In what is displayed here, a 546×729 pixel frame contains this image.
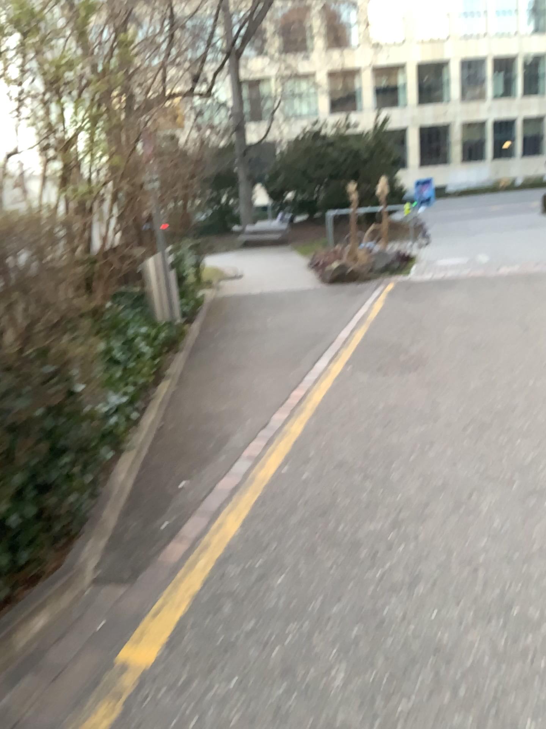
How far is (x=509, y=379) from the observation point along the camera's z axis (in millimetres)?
4758

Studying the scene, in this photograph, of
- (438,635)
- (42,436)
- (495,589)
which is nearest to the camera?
(438,635)

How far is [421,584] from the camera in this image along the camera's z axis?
236 centimetres

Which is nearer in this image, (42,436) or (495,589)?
(495,589)

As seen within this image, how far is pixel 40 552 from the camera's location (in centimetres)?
247

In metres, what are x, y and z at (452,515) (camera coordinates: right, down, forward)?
(0.84, 0.74, 2.84)

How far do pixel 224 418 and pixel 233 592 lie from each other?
2.08 meters

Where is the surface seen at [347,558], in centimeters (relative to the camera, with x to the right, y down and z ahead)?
(32, 86, 259)

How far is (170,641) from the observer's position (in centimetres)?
219

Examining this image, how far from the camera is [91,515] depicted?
2.94 m

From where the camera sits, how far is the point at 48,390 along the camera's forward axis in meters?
2.53

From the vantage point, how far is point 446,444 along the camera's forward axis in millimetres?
3686

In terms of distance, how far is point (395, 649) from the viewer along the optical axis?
2029mm

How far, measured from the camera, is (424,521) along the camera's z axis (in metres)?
2.81

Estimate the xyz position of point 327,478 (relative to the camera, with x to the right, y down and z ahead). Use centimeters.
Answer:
(31, 68, 338)

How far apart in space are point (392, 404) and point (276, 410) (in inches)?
34.2

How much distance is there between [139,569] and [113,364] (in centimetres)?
241

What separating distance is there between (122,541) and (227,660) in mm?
1002

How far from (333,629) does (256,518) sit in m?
0.91

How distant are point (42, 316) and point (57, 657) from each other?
1.26 m

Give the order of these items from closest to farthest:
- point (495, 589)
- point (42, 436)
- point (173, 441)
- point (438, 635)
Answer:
point (438, 635) < point (495, 589) < point (42, 436) < point (173, 441)
